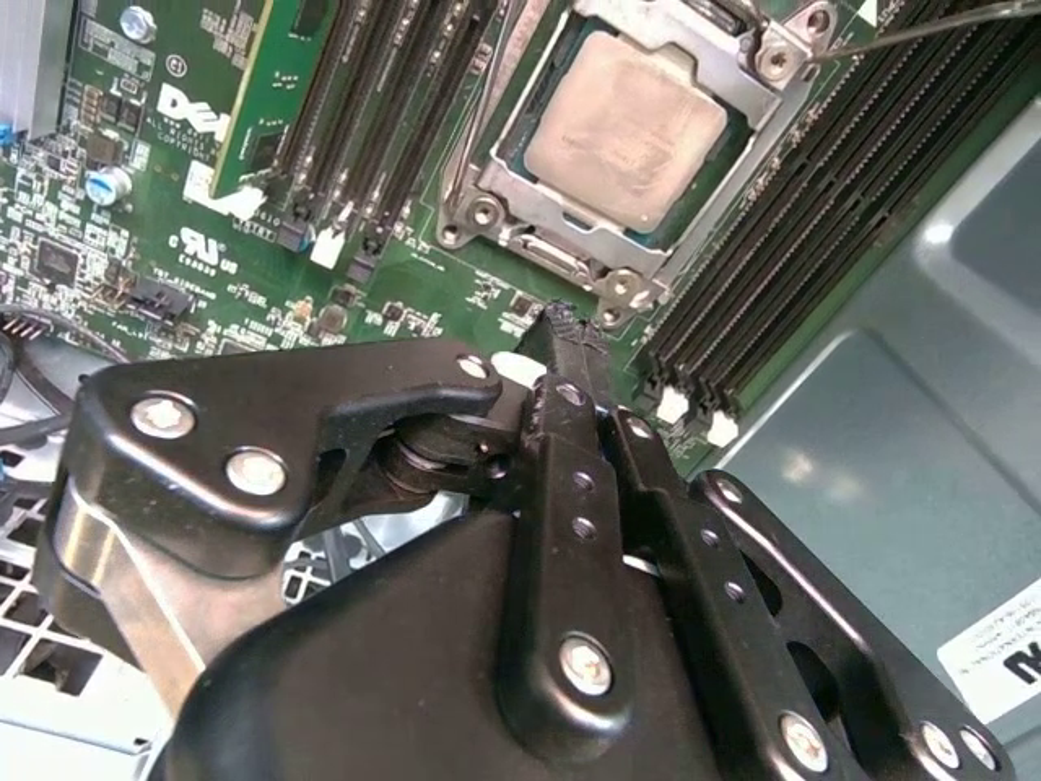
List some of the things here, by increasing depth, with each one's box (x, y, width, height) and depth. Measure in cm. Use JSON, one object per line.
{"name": "green RAM module", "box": [211, 0, 129, 199], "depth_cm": 14.2}
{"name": "black RAM slot", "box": [278, 0, 85, 177], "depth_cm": 15.9}
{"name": "black RAM slot", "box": [307, 0, 101, 203], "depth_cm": 16.3}
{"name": "black RAM slot", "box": [335, 0, 117, 233], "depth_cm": 16.5}
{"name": "black RAM slot", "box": [376, 0, 120, 238], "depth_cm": 18.0}
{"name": "green motherboard", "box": [0, 0, 857, 407], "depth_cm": 18.8}

